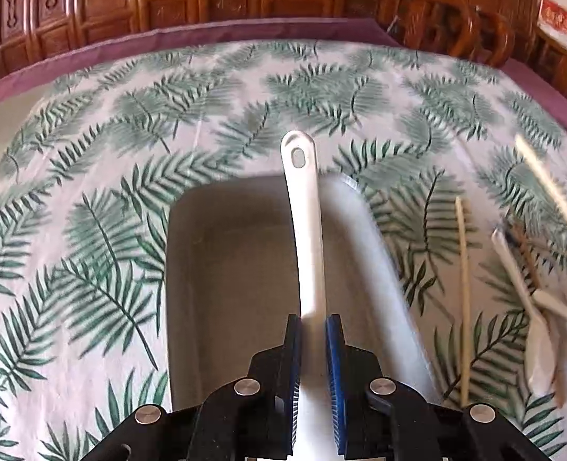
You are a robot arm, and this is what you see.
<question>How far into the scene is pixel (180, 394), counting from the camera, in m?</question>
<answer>0.132 m from the camera.</answer>
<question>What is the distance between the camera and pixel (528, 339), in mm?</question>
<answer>182 mm.</answer>
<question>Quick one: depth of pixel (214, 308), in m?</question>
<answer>It's roughly 0.205 m from the lens.</answer>
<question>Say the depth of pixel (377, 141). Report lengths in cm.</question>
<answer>33.0 cm.</answer>
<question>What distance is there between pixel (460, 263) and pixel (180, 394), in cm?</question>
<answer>Looks like 22.6 cm.</answer>
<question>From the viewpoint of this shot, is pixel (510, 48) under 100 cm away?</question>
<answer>Yes.</answer>
